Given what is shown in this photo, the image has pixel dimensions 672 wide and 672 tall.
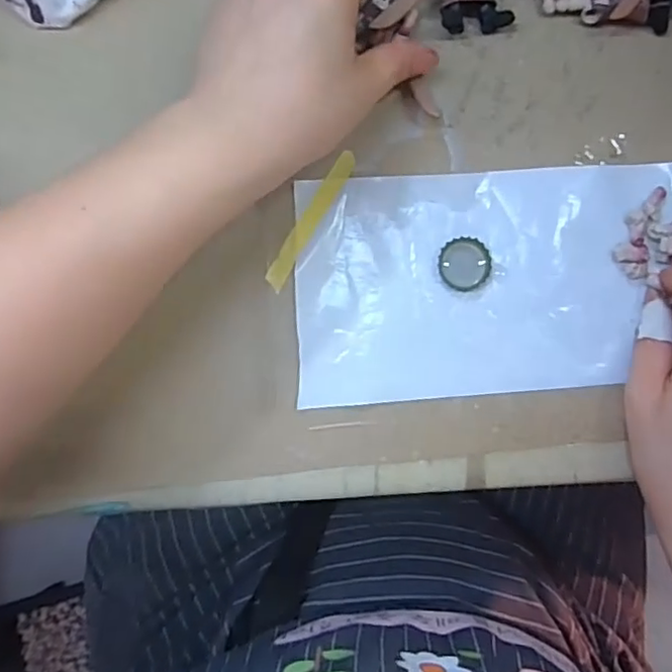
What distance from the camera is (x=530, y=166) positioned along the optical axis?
0.32 meters

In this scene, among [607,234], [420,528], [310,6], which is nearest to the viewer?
[310,6]

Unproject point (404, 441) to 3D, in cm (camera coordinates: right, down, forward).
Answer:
(4.0, 5.3, 32.9)

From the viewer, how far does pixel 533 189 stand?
0.32 meters

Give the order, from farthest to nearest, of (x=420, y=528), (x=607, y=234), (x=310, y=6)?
1. (x=420, y=528)
2. (x=607, y=234)
3. (x=310, y=6)

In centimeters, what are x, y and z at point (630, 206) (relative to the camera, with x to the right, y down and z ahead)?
(16.5, -7.3, 31.1)

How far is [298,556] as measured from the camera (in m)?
0.44

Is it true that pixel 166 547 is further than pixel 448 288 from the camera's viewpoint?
Yes

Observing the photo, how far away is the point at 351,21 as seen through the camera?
0.831ft

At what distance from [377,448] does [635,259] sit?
0.562ft

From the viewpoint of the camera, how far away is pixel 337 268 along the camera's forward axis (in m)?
0.33

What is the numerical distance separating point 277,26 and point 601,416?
0.25m

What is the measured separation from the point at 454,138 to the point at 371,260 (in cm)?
8.2

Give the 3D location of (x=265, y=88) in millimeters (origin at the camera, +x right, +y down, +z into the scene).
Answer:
(-26, -99, 239)

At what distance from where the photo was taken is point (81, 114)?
0.35 m

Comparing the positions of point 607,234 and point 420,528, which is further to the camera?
point 420,528

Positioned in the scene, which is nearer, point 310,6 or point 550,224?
point 310,6

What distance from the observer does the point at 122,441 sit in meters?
0.34

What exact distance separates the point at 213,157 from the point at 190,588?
1.093 feet

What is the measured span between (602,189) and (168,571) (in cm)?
39.4

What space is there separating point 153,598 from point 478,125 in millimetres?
391

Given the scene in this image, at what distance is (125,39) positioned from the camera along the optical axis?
0.34m

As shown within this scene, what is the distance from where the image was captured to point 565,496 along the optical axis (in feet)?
1.57
